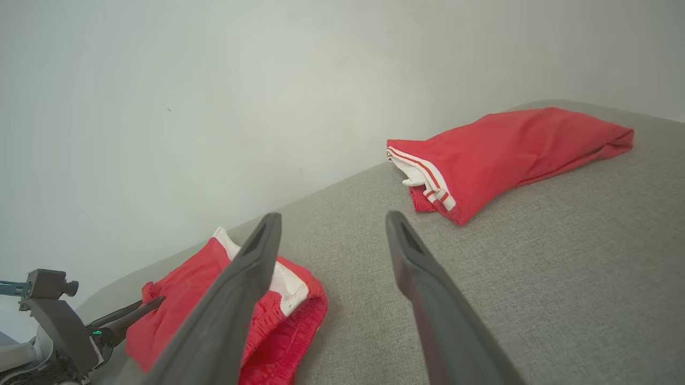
Prompt: how far the garment at (181, 288) from the spot at (396, 107)
(Unit: meters) Round it. Just the number.
Response: 0.52

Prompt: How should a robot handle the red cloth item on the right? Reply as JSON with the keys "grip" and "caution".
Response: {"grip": "pinch a fold of the fabric gently", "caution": "lift slowly so it does not snag or slip"}

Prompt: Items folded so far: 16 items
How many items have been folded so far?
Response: 16 items

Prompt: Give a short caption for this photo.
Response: Red and white cloth items on a grey surface

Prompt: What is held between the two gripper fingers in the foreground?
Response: Nothing, they are open

Prompt: depth of the spot at (320, 68)
(Unit: meters) Round it. Just the number.
Response: 0.53

